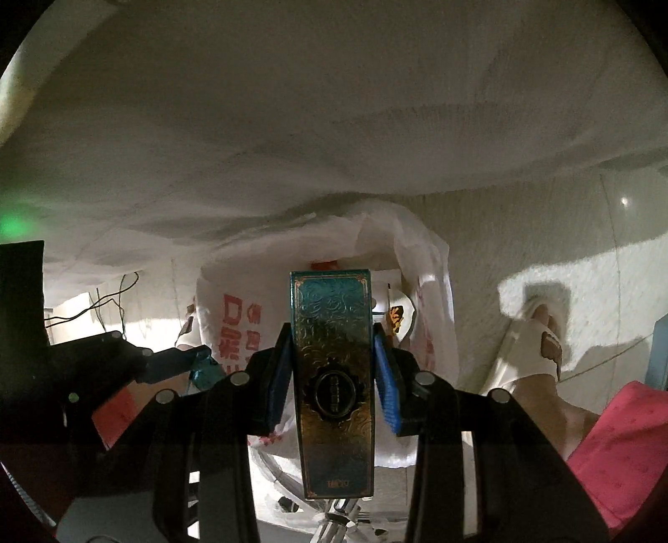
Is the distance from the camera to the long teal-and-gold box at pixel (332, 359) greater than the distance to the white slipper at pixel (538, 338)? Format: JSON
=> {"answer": false}
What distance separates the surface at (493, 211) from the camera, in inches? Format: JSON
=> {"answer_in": 13.7}
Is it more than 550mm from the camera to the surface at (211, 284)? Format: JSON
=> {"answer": false}
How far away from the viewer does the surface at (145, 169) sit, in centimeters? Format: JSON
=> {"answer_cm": 6.8}
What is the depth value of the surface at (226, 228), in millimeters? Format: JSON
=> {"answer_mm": 204}
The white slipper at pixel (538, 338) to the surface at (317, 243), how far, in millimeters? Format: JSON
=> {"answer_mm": 334}
